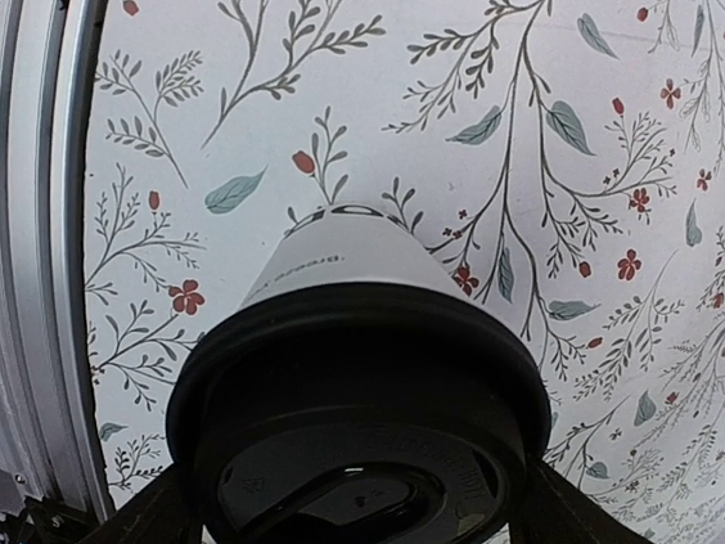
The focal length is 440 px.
the surface at (581, 270) / the surface at (37, 238) distance:
28 centimeters.
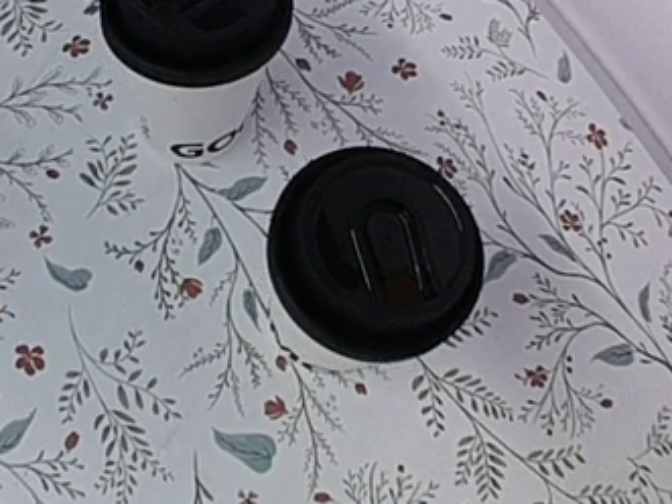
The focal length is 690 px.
the surface at (520, 450) / the surface at (49, 344) distance:
26 centimeters.
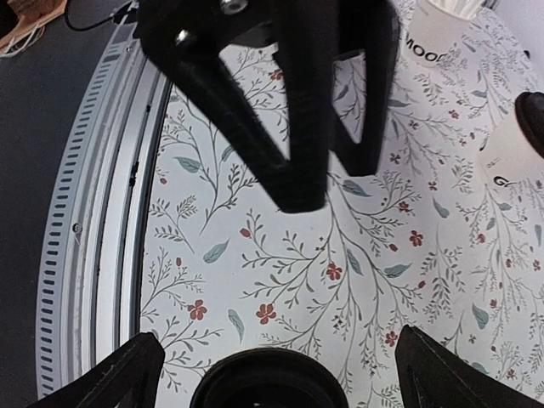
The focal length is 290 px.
the surface at (155, 144) / the surface at (426, 53) distance:
38 centimeters.
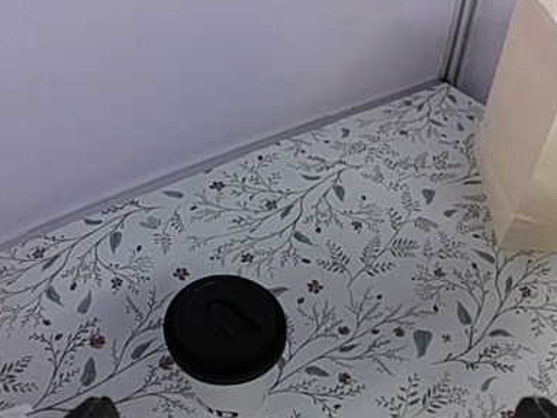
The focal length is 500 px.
the surface at (232, 333) / the surface at (52, 113) distance:
33 centimeters.
